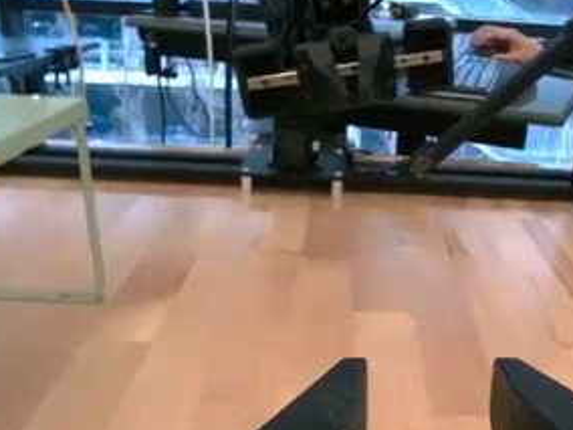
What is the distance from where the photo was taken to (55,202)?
0.735m

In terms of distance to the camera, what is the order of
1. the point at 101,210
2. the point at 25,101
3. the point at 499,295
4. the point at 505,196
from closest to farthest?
1. the point at 25,101
2. the point at 499,295
3. the point at 101,210
4. the point at 505,196

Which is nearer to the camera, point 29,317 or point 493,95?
point 29,317

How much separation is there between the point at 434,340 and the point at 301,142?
0.374 meters

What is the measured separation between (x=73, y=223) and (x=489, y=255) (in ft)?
1.358

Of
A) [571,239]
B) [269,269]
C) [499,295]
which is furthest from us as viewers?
[571,239]

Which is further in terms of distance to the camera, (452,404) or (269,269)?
(269,269)

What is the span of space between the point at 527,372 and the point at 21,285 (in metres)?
0.520

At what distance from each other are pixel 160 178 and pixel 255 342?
39.4 centimetres

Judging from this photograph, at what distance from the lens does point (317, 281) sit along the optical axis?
1.841ft

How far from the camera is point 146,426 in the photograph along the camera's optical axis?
37.8cm

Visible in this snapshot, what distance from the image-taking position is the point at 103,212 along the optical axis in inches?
27.99

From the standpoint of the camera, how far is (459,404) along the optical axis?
15.40 inches

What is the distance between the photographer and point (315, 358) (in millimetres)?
445

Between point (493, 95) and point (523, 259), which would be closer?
point (523, 259)

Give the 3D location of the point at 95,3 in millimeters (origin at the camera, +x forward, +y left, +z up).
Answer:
(3340, 891, 1000)

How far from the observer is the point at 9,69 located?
203.1 centimetres

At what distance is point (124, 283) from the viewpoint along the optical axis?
1.822ft

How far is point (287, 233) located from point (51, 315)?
0.801 ft

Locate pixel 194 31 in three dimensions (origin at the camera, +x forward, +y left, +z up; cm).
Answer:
(118.8, 15.3, 31.4)

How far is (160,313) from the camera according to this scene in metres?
0.506

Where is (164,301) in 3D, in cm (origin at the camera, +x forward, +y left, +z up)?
(52.4, 9.4, -6.9)

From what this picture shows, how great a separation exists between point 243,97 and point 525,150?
1.836 feet
